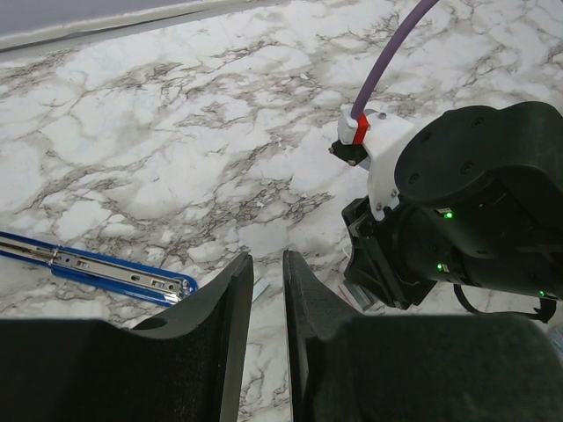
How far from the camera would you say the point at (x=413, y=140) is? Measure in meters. 0.189
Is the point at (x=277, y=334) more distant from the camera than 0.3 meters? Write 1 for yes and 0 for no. 1
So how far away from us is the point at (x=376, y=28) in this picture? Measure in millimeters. 533
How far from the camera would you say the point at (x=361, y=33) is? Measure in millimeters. 526
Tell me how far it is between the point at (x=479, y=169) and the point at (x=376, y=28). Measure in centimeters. 47.7
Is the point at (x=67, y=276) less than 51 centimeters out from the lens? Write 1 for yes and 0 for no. 1
